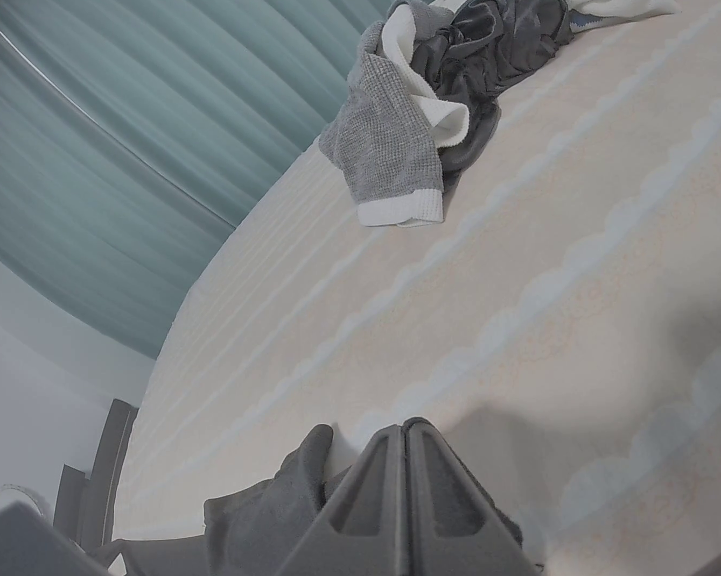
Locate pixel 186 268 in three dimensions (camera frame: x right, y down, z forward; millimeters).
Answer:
(-1157, -127, 1720)

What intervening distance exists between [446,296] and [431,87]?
7.74 inches

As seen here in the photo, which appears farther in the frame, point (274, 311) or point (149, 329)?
point (149, 329)

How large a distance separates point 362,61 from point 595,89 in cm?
18.6

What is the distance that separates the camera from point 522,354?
10.6 centimetres

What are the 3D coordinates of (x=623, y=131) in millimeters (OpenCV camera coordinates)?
(157, -97, 110)

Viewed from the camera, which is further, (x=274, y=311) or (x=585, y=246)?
(x=274, y=311)

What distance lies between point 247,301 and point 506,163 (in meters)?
0.404

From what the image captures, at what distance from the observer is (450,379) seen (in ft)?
0.414

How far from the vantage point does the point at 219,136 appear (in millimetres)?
1260

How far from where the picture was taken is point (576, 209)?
11.7cm

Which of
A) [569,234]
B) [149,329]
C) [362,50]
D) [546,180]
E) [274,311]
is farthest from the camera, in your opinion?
[149,329]

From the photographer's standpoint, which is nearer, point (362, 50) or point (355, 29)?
point (362, 50)

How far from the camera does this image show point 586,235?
4.23 inches

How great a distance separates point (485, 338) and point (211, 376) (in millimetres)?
402

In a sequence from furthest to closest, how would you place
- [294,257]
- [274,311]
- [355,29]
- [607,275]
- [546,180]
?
[355,29]
[294,257]
[274,311]
[546,180]
[607,275]

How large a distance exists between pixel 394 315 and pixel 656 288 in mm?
141

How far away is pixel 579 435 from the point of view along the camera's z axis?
7.4 cm

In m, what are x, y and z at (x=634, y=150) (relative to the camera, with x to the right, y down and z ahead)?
(0.151, -0.078, 0.101)

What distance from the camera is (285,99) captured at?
3.917 feet

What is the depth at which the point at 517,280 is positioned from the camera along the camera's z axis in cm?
12.6

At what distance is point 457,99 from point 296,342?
0.270 m

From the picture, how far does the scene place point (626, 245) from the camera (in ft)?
0.294
